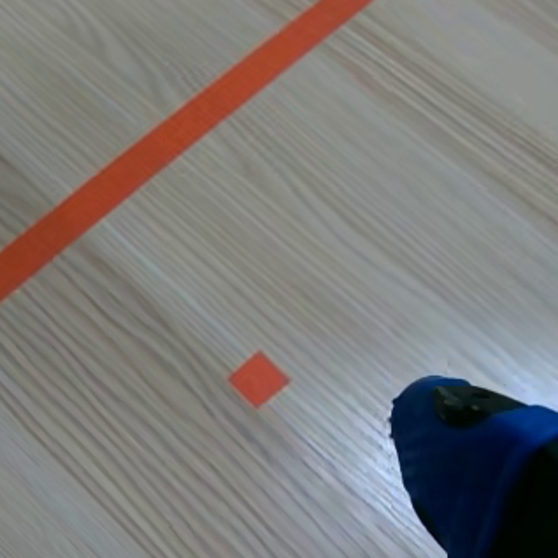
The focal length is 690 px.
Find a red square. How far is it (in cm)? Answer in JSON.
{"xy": [258, 378], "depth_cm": 29.8}
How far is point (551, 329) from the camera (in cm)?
30.5
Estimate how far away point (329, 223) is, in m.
0.322
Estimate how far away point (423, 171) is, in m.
0.332
